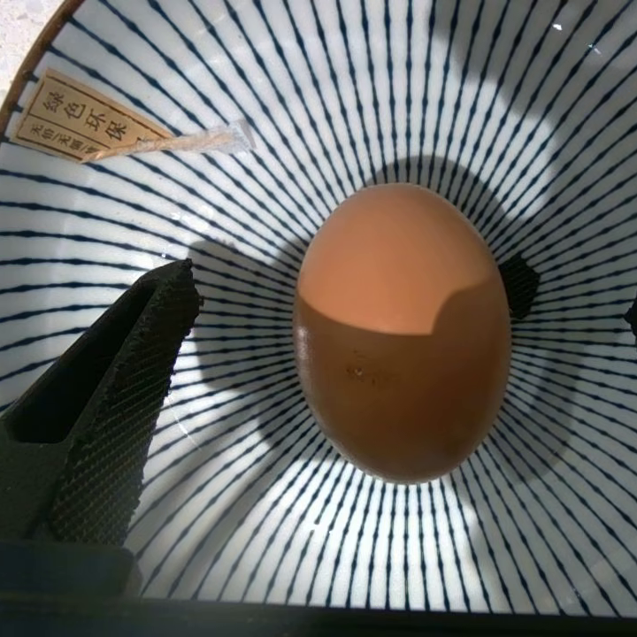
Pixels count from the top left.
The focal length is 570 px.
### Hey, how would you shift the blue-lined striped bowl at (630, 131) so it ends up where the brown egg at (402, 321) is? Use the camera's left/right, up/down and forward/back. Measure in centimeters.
left 4.9; down 3.9; back 2.4

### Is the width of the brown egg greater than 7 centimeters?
no

